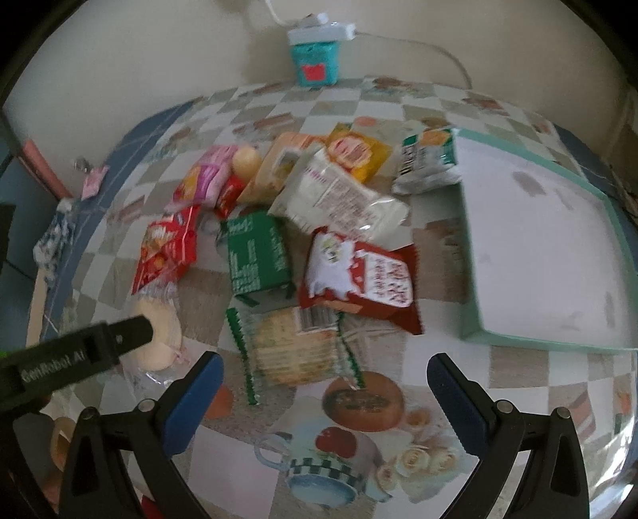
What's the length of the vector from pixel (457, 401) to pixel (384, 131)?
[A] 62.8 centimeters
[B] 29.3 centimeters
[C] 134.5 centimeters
[B] 29.3 centimeters

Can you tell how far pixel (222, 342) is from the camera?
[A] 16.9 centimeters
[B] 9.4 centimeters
[A] 16.9 centimeters

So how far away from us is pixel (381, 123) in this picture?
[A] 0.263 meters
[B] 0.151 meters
[A] 0.263 meters

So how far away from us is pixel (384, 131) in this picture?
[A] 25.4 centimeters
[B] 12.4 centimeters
[A] 25.4 centimeters

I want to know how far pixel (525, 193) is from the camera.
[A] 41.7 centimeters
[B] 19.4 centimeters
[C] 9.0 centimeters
[B] 19.4 centimeters

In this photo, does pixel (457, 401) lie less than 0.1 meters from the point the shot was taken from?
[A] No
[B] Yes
[B] Yes

